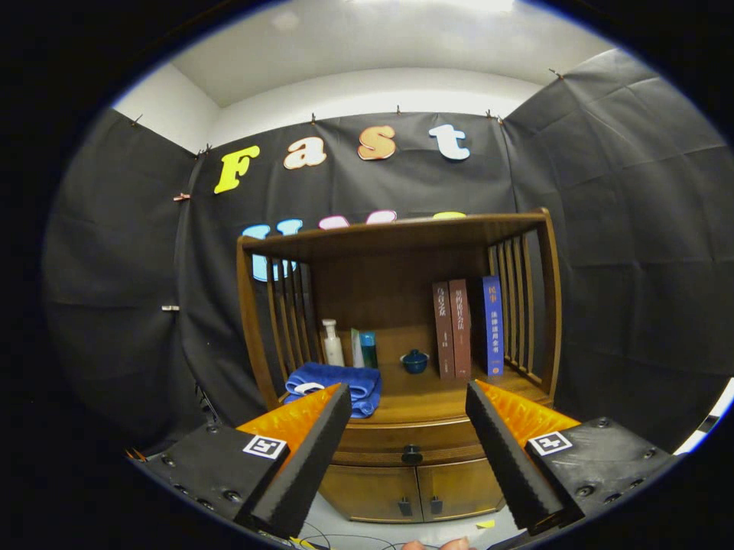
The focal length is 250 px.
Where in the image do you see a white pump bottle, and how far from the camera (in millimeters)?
(332, 344), 618 millimeters

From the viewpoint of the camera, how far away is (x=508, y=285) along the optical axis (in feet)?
1.76

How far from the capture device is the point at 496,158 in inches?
44.45

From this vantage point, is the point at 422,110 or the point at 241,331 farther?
the point at 422,110

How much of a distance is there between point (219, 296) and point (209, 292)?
7.1cm

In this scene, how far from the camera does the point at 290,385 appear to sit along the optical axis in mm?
434

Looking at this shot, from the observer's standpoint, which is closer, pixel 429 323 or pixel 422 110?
pixel 429 323

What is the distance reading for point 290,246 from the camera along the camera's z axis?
46.5cm

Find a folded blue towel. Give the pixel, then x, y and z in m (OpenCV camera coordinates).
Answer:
(347,375), at (-0.048, 0.243, 0.494)

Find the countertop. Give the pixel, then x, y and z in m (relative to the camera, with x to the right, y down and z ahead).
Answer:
[432,397], at (0.127, 0.293, 0.449)

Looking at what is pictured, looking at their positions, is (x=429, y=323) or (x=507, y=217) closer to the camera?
(x=507, y=217)

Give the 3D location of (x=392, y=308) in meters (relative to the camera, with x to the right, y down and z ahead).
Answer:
(0.073, 0.111, 0.723)

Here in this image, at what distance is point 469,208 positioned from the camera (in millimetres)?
1100

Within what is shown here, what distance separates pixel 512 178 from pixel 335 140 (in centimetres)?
101.7

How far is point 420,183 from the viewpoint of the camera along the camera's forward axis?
1.13 m

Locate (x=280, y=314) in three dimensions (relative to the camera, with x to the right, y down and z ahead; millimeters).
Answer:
(-212, 106, 580)

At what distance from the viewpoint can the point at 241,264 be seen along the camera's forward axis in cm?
41.5

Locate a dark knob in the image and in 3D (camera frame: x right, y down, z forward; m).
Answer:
(411,454), at (0.063, 0.367, 0.332)

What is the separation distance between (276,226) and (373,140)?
72.4cm

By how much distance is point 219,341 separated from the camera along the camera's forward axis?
110.2cm

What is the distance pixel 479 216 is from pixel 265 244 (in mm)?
368

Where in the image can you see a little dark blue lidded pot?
[414, 361]
